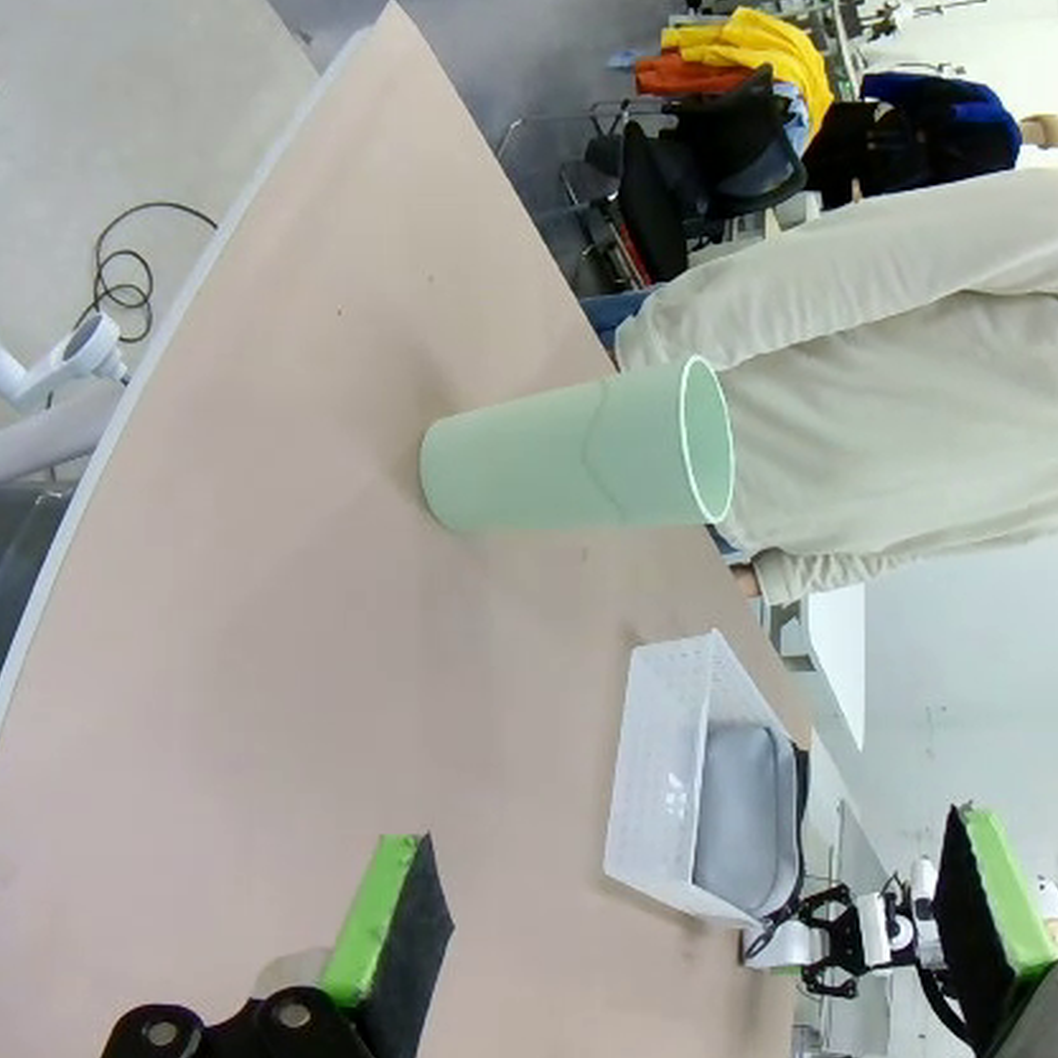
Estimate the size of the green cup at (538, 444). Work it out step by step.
True span ≈ 17.4 cm
Endpoints: (422, 447), (732, 440)
Span in the image = √((732 - 422)² + (447 - 440)²) = 310 px
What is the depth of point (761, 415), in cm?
91.1
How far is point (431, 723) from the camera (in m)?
0.492
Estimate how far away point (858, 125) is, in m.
2.530
